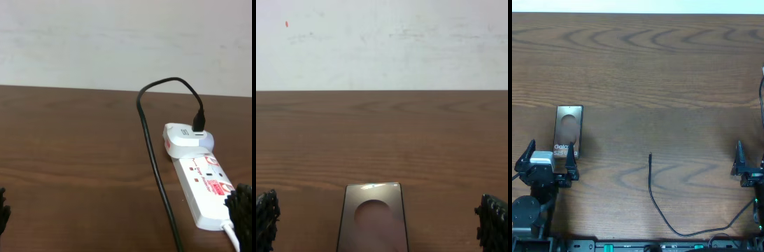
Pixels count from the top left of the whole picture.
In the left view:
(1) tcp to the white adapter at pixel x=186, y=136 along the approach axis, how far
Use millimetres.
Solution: roughly 231 millimetres
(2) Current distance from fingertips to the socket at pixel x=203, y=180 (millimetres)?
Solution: roughly 247 millimetres
